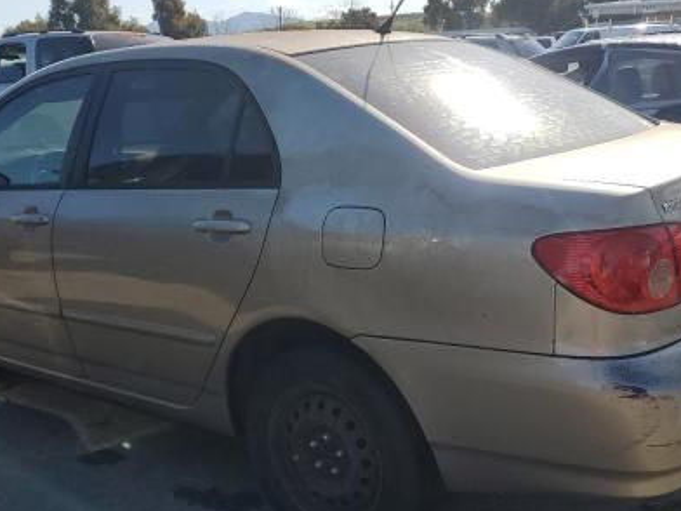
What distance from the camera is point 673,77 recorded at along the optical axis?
5837 mm

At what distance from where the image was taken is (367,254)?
2.60m

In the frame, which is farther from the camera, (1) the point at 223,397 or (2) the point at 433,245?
(1) the point at 223,397

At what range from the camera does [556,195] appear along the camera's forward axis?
2386 mm

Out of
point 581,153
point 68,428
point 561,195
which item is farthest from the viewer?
point 68,428

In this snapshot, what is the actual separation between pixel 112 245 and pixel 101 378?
625 mm

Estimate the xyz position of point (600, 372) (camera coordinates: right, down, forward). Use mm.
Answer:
(669, 303, 2287)

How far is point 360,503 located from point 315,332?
0.58 metres

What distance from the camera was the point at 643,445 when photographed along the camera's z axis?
2.30 m

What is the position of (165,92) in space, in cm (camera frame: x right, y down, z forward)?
(-67, -62, 334)

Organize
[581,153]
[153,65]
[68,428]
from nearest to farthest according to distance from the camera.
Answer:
[581,153]
[153,65]
[68,428]

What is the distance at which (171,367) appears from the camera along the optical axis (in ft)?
10.8

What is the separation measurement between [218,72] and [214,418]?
126 cm

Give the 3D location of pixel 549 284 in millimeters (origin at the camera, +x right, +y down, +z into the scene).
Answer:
(547, 75, 2320)

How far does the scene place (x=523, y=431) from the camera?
2422 millimetres

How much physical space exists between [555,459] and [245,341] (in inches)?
44.0

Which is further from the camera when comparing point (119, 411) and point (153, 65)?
point (119, 411)

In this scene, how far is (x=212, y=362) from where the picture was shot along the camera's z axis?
3118mm

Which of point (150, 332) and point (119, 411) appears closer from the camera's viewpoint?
point (150, 332)

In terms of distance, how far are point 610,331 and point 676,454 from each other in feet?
1.24

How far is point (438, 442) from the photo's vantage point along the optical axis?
2.59 metres

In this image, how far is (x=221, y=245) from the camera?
2974mm

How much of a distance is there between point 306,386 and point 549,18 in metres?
57.5
